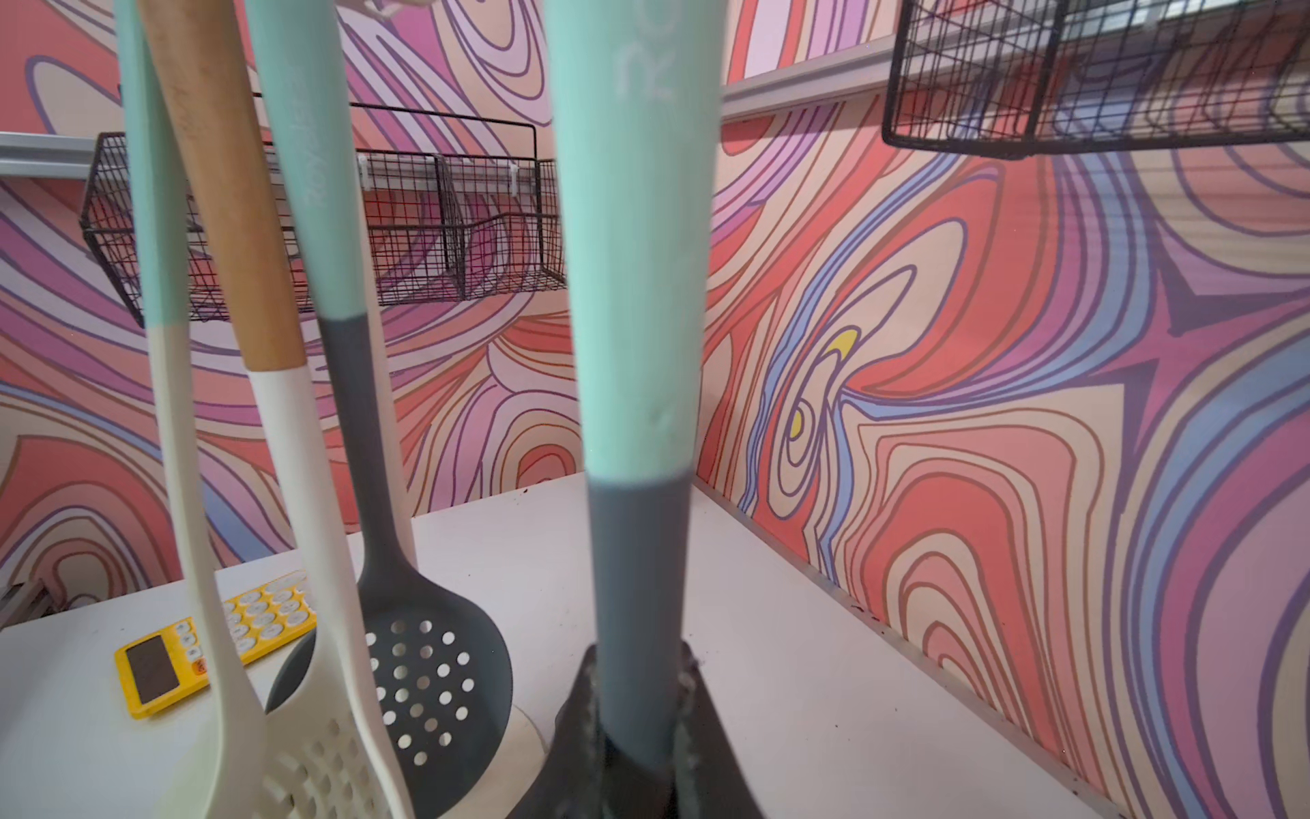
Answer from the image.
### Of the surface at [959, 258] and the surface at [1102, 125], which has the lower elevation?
the surface at [959, 258]

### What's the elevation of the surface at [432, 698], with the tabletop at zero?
13.2 cm

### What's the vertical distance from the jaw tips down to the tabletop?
26.1 cm

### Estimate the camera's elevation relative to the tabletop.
34.3 cm

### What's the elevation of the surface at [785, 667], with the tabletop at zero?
0.0 cm

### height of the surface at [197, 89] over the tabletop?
36.7 cm

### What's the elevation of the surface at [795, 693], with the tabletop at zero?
0.0 cm

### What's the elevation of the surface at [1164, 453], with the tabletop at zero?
21.9 cm

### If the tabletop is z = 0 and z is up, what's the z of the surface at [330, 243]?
33.1 cm

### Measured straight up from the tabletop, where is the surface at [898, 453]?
14.8 cm

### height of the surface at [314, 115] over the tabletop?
36.4 cm

